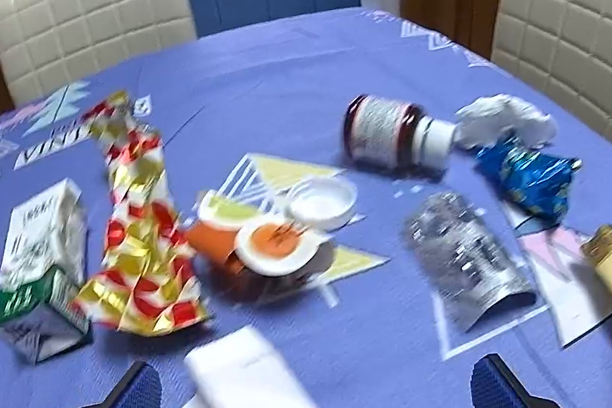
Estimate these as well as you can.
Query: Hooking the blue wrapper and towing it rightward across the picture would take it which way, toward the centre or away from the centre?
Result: away from the centre
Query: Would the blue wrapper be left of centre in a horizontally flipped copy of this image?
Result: yes
